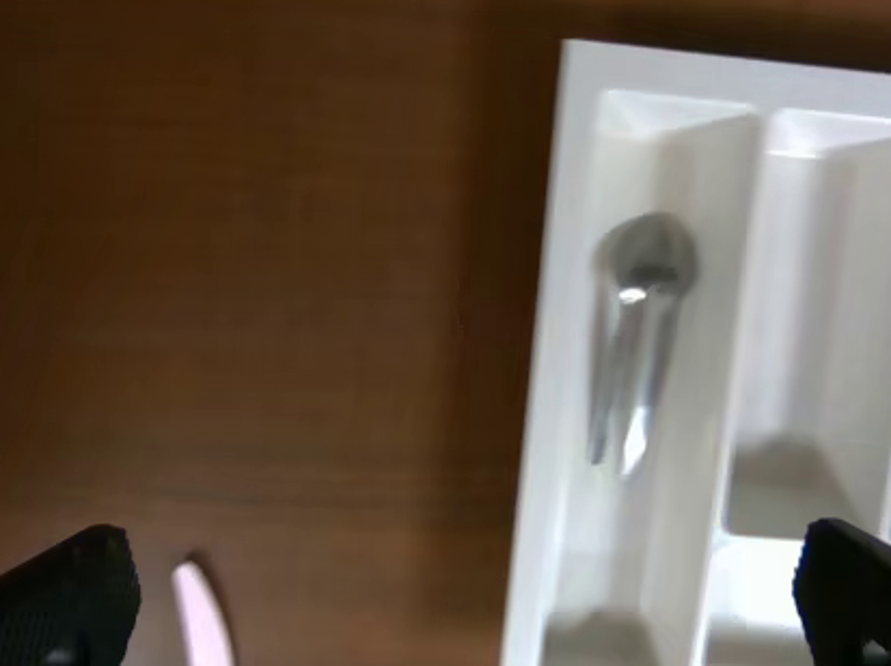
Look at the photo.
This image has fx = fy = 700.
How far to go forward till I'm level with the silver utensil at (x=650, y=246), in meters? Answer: About 0.262 m.
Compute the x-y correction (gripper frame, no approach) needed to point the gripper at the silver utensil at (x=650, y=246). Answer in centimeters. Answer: Right by 8.9 cm and down by 5.4 cm.
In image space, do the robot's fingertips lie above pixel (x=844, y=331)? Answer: No.
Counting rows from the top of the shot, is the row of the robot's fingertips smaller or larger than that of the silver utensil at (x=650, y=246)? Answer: Larger.
